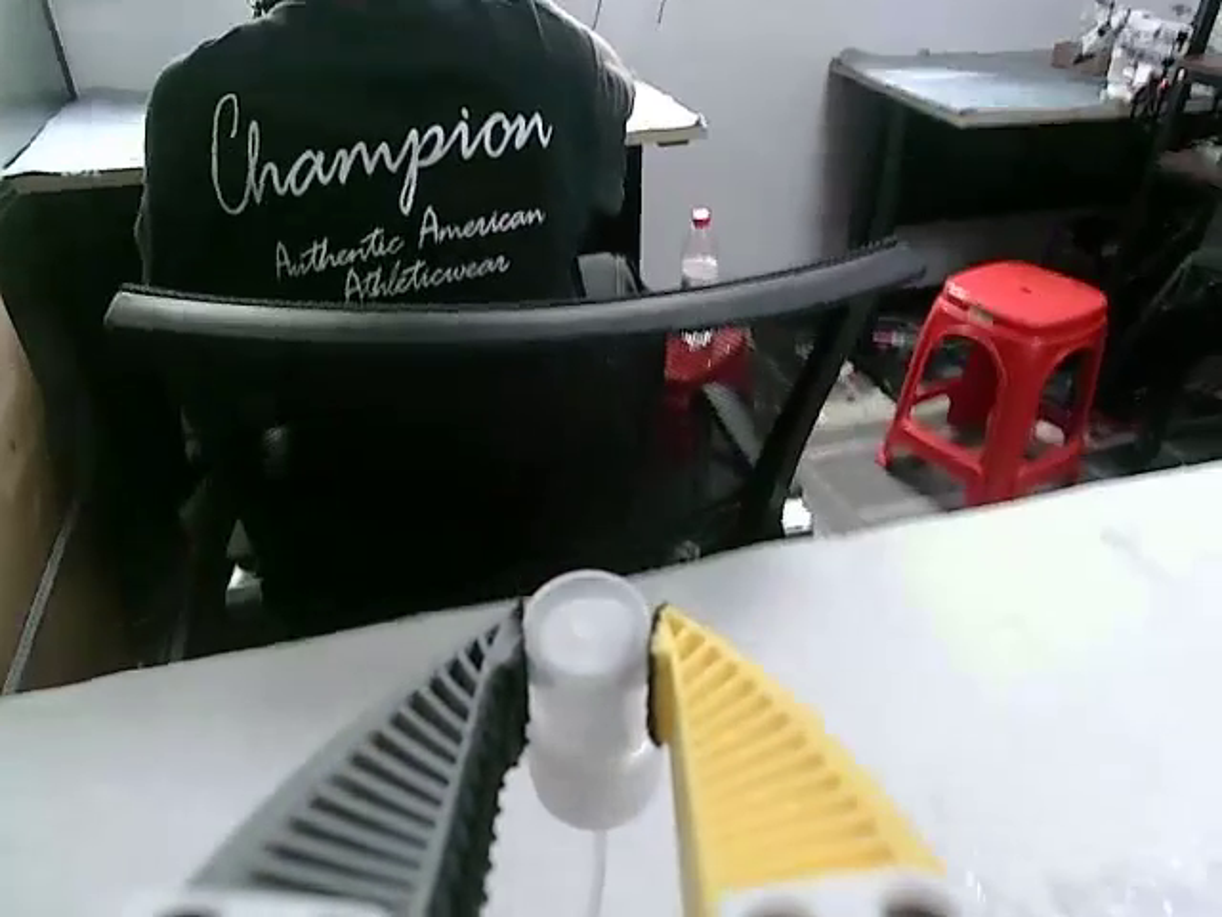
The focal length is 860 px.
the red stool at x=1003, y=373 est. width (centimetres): 39
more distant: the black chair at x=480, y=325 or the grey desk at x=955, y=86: grey desk
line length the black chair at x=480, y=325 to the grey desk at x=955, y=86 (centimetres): 177
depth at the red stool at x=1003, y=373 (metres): 1.62
